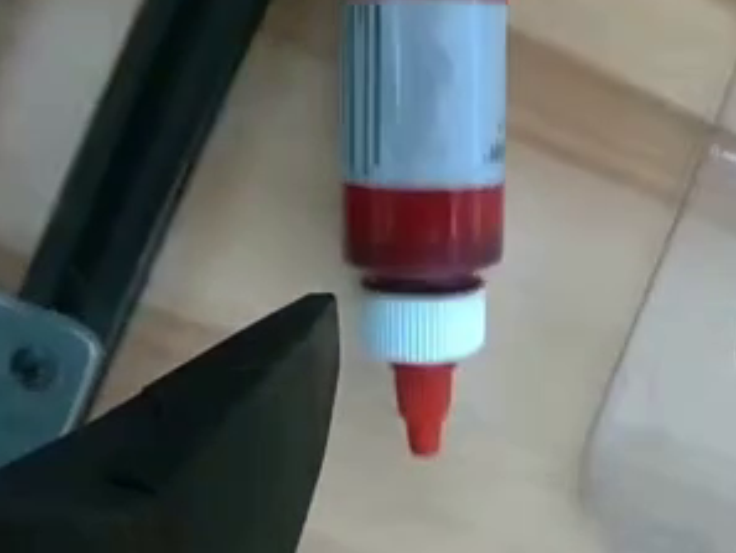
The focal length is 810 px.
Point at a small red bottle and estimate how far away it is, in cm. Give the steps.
Position in the image: (415, 100)
Endpoints: (343, 168), (504, 168)
Apparent size = 504 - 343 = 161 px
Actual size ≈ 3.2 cm
Distance from the camera = focal length · actual size / apparent size = 810 · 3.2 / 161 = 16.1 cm
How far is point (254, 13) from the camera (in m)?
0.17
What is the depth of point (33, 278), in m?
0.16
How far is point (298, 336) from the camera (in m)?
0.09
